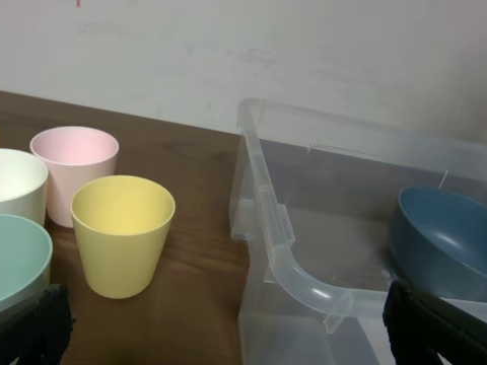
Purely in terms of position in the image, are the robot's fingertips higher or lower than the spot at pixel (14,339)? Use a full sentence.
The robot's fingertips are higher in the image.

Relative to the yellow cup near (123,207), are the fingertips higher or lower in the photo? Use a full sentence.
In the photo, the fingertips appear lower than the yellow cup near (123,207).

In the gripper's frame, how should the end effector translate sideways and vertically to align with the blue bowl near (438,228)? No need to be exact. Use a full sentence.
To line the gripper up with the blue bowl near (438,228) in its own frame, it should move 11 in to the right and 6 in down.

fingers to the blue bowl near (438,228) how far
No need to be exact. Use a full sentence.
Right now, the blue bowl near (438,228) is 17 in from the gripper tips.

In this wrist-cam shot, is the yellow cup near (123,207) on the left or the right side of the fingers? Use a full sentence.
Horizontally, the yellow cup near (123,207) is offset from the gripper to the left.

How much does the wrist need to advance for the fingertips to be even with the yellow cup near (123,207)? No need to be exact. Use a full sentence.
The yellow cup near (123,207) lies ahead of the gripper tips, along the gripper axis, by 7 in.

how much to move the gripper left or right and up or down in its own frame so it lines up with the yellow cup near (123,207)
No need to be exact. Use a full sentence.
Aligning the claw with the yellow cup near (123,207) in the end effector's frame takes 3 in to the left and 3 in down.

